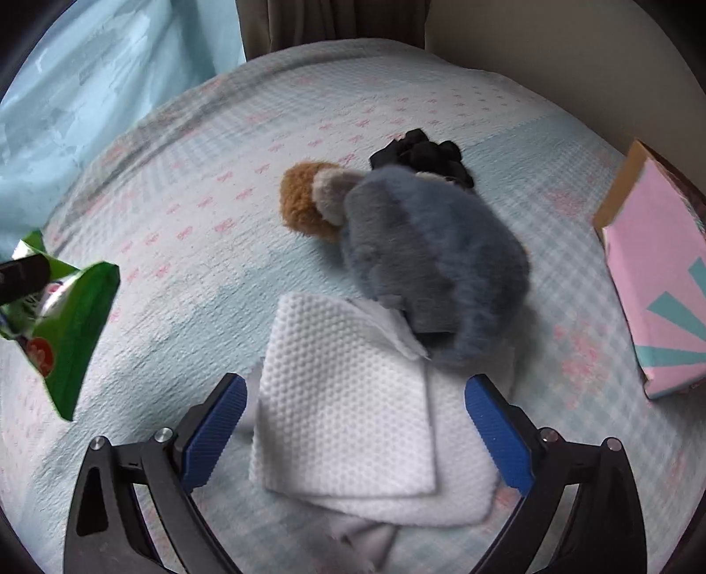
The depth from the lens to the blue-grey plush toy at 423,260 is 95 mm.
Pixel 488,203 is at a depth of 188 mm.
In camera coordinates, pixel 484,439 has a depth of 85 mm.
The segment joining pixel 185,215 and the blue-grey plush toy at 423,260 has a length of 220 mm.
